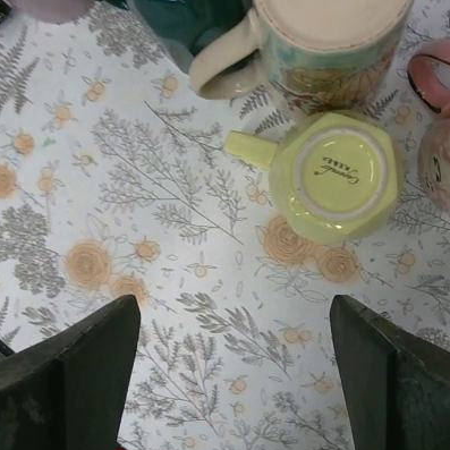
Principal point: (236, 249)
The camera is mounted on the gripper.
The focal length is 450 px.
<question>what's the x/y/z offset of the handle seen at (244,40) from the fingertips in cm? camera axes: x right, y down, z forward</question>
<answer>0.6, -13.5, 9.6</answer>
